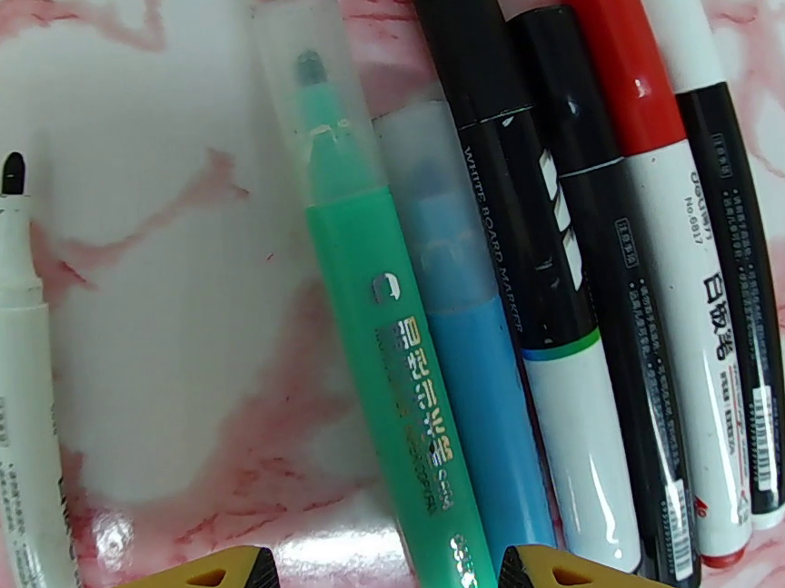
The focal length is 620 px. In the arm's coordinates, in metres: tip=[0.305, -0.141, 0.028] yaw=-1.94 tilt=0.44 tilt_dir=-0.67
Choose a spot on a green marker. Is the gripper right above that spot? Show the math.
Green marker: at (404, 347)
Spot straight below the gripper: (336, 494)
Gap right in the image: about 0.010 m
Gap up in the image: about 0.032 m
Image right, in the arm's axes = (cos(yaw), sin(yaw)) = (cos(-1.94), sin(-1.94)) = (-0.361, -0.933)
Image up, in the arm's axes = (-sin(yaw), cos(yaw)) = (0.933, -0.361)
Move = gap right * image right + gap up * image up = 0.010 * (-0.361, -0.933) + 0.032 * (0.933, -0.361) = (0.026, -0.021) m
Target = tip + move = (0.305, -0.141) + (0.026, -0.021) = (0.331, -0.162) m
Distance to move = sqrt(0.026^2 + (-0.021)^2) = 0.033 m
Lined up (within 0.02 m)? 0.033 >= 0.02, so no
